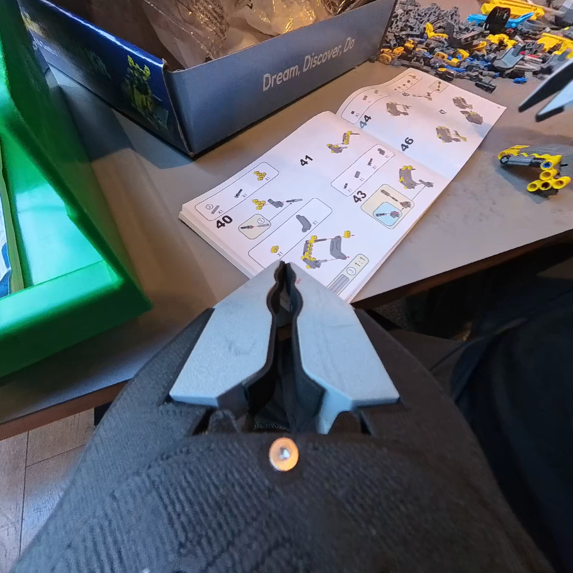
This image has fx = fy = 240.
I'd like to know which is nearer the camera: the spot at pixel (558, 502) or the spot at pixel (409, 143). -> The spot at pixel (558, 502)
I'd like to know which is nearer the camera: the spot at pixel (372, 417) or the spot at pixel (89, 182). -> The spot at pixel (372, 417)
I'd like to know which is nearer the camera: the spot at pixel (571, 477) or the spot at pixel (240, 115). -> The spot at pixel (571, 477)
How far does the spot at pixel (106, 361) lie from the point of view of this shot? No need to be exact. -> 12 cm
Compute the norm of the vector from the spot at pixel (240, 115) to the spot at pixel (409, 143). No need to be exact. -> 15 cm
